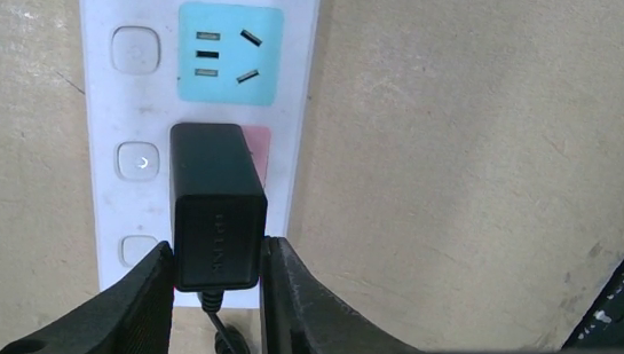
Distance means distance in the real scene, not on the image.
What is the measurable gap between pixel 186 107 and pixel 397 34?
90mm

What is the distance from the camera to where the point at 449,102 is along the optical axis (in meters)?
0.22

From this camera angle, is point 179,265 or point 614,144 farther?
point 614,144

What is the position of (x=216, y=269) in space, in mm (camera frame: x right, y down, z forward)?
(-28, 27, 143)

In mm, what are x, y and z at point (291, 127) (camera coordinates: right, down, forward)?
(-8, -18, 179)

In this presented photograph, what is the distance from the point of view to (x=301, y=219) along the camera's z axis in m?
0.24

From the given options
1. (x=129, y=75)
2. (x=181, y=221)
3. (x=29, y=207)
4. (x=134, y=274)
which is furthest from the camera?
(x=29, y=207)

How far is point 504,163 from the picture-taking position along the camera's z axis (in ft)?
0.78

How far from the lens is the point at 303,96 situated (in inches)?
6.89

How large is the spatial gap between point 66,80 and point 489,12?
0.17m

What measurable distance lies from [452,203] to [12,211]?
0.21 metres

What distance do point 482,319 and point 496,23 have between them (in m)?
0.16

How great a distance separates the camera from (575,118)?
0.758 feet

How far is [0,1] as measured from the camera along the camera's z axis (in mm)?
169

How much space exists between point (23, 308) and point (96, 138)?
13.0 cm

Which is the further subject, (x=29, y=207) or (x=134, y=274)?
(x=29, y=207)

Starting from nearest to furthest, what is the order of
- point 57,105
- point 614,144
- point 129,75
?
point 129,75 → point 57,105 → point 614,144

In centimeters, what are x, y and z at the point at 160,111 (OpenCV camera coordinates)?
(-5.3, -2.3, 16.8)

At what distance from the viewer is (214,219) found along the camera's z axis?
0.443 feet

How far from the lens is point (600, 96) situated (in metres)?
0.23

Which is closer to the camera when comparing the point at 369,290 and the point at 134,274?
the point at 134,274

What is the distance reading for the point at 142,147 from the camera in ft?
0.57

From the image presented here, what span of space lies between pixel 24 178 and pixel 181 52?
10.4 cm
